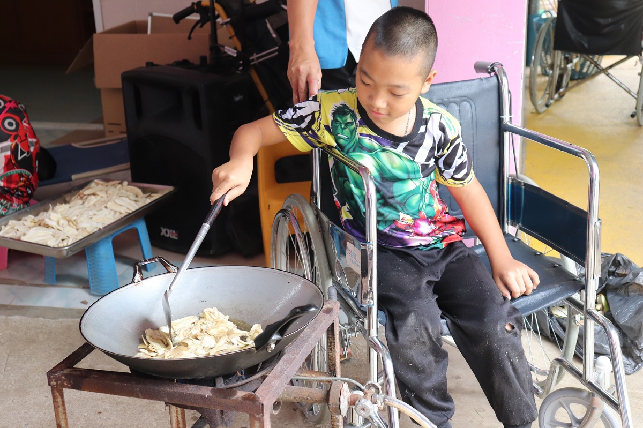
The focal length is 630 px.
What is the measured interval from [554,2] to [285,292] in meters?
7.24

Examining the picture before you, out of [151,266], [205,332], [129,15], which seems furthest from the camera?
[129,15]

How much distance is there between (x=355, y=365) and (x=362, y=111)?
2.91 ft

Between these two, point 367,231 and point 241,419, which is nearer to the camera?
point 367,231

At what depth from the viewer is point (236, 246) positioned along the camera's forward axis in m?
2.66

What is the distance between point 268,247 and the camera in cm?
231

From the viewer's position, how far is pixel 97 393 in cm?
191

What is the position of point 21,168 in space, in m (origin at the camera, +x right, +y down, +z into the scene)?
(-1.31, -0.20, 2.74)

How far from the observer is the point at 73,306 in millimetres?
2375

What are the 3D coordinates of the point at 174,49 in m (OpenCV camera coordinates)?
(-0.86, -0.96, 3.68)

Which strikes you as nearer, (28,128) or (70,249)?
(70,249)

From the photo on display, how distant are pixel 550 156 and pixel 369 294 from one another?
114 inches

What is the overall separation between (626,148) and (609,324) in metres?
2.93

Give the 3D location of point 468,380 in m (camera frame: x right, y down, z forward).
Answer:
(0.45, 0.50, 1.91)

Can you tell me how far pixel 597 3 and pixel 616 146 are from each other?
0.95 metres

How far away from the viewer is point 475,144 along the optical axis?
177 cm

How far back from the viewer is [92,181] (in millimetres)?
2775

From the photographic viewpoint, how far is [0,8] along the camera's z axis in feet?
24.4

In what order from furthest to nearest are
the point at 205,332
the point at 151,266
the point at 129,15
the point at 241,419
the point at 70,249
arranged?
the point at 129,15 > the point at 151,266 > the point at 70,249 > the point at 241,419 > the point at 205,332

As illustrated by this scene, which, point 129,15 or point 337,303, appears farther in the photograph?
point 129,15

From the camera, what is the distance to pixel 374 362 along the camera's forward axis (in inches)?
53.7

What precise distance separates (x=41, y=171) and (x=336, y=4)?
8.03 feet

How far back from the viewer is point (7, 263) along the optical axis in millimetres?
2730
